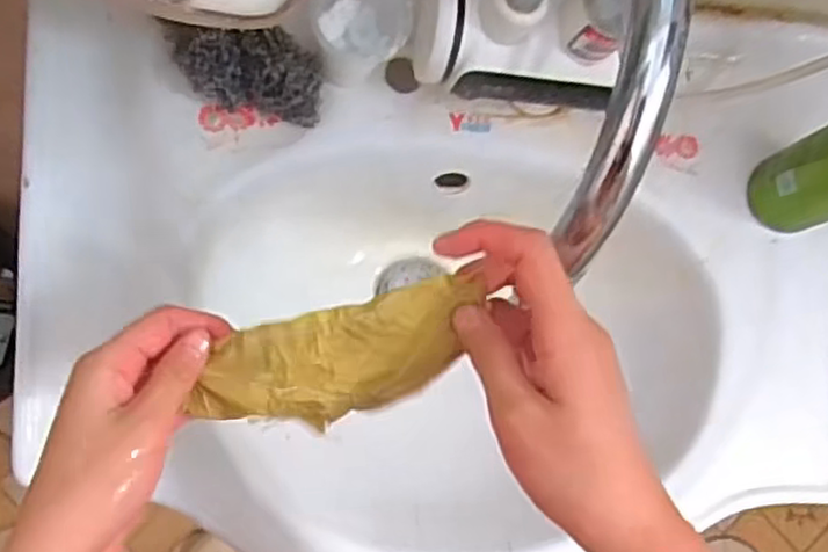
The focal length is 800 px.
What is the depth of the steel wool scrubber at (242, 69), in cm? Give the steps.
Edges: (170, 51), (323, 82)
Real size ≈ 10.6 cm
Apparent size = √((323 − 170)² + (82 − 51)²) = 156 px
Distance = focal length × real size / apparent size = 800 × 10.6 / 156 = 54.4 cm
